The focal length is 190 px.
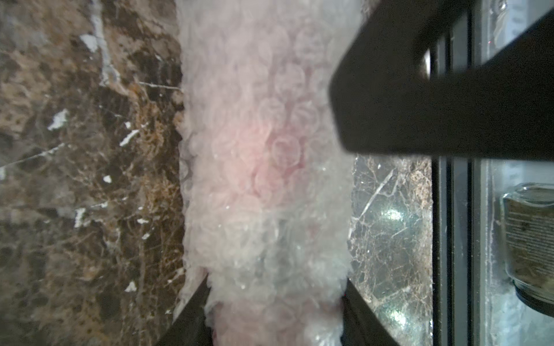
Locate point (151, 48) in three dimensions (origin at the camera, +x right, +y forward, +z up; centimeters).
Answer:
(-6.1, 9.5, 5.7)

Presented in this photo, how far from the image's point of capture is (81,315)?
92 millimetres

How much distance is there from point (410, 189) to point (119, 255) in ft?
0.652

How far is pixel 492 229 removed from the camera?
188mm

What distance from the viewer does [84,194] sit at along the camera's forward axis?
90 millimetres

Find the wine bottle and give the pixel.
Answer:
(257, 149)

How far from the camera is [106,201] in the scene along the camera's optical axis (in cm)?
9.3

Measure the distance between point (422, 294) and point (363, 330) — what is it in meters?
0.157

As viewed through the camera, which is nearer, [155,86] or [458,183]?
[155,86]

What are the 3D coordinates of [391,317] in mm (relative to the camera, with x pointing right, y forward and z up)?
(95, 158, -111)

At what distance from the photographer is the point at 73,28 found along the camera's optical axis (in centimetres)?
8.6

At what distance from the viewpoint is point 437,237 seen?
0.564 ft

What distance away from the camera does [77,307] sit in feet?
0.298

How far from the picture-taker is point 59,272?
88 mm

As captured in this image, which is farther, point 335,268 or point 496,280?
point 496,280

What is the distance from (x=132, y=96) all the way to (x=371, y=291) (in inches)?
7.69

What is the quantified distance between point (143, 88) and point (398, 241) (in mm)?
197

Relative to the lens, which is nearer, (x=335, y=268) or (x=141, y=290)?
(x=335, y=268)
